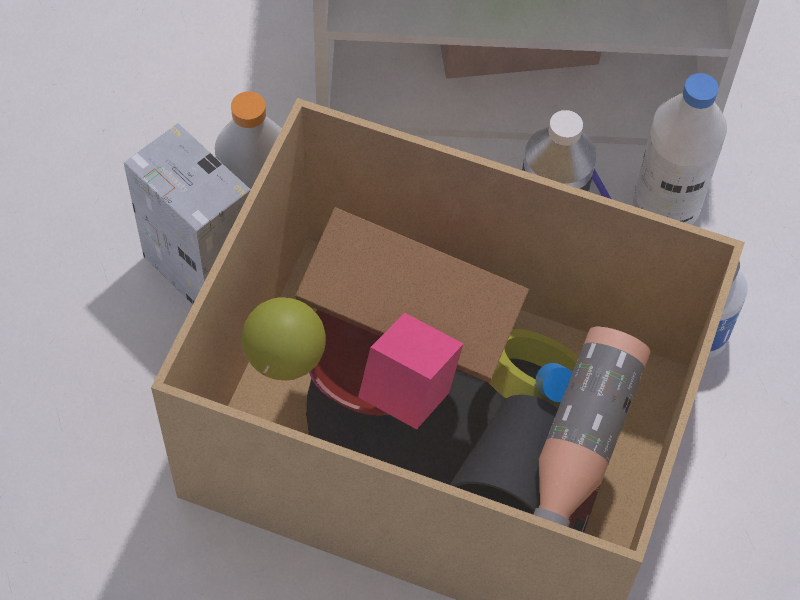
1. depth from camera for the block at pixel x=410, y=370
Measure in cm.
131
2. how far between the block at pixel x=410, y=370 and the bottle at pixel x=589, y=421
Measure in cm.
16
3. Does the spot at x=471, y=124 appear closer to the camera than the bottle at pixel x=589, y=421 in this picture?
no
